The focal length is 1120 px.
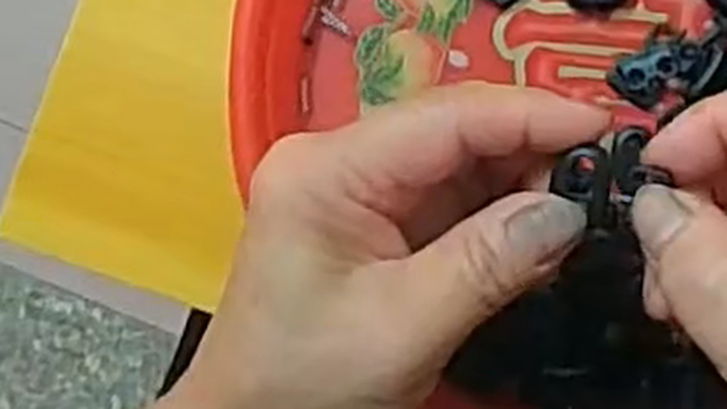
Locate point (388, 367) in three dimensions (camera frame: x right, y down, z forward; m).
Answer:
(0.006, 0.037, 0.260)

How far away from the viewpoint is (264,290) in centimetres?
26.2

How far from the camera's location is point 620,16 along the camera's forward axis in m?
0.350

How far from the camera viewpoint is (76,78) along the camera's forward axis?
0.373 meters

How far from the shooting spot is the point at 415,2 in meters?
0.358

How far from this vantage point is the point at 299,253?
0.855ft

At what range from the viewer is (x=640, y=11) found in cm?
34.9

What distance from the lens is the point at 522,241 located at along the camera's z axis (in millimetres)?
267

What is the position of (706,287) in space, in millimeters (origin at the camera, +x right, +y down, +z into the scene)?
(75, 18, 239)

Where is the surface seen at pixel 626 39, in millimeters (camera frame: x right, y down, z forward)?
(84, -53, 350)

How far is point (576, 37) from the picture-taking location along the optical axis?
0.352 meters

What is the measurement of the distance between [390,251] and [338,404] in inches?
1.46

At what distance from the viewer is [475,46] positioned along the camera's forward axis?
0.357 m

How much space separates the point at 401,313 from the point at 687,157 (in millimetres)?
77
